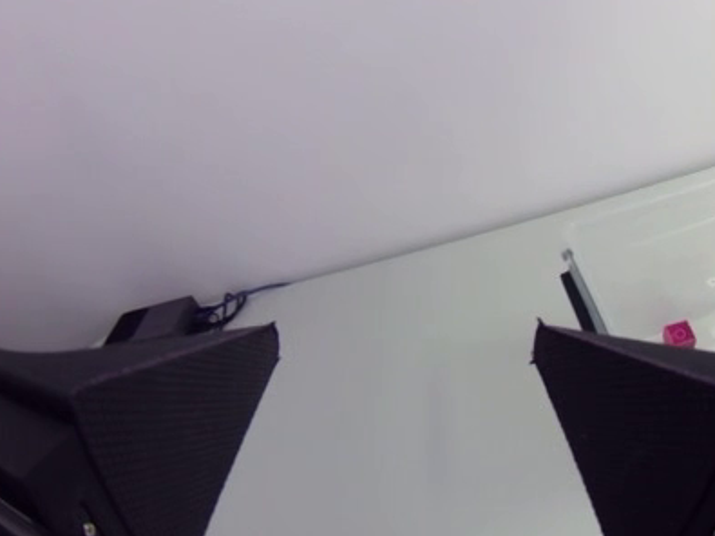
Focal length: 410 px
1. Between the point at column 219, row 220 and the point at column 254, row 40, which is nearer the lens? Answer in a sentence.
The point at column 254, row 40 is closer.
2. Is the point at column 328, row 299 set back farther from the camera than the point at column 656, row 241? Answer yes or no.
yes
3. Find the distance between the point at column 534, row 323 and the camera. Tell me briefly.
0.489 m from the camera.
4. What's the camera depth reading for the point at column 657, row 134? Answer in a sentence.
Its depth is about 0.532 m.
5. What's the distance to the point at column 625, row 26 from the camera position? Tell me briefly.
About 0.436 m.
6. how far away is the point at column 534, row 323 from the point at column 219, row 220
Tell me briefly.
roughly 0.545 m
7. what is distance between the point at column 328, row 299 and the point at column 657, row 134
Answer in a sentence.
It comes to 0.644 m.
